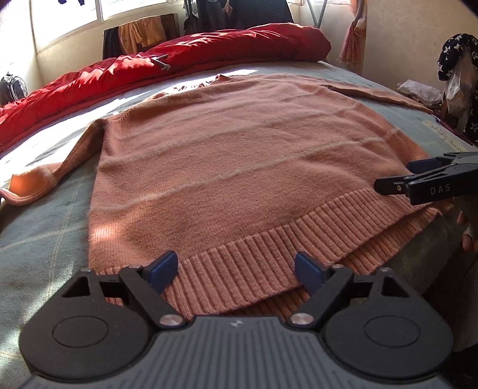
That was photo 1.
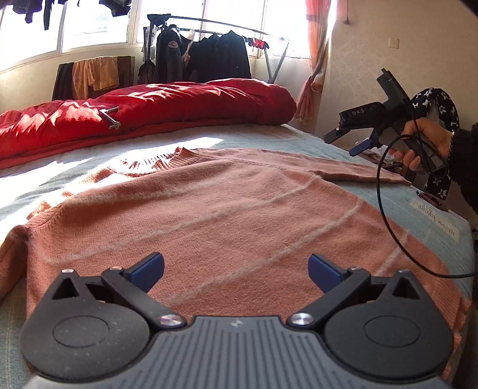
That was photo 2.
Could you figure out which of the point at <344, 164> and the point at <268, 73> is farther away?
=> the point at <268, 73>
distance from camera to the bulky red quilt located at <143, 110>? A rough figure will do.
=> about 594 mm
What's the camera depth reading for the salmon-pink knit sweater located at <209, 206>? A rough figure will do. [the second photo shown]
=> about 285 mm
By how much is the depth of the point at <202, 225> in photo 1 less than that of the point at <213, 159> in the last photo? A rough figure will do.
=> 258 mm
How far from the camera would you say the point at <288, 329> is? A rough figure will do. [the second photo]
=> about 56 mm
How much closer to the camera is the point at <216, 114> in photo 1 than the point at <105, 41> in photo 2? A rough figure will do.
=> 1155 mm
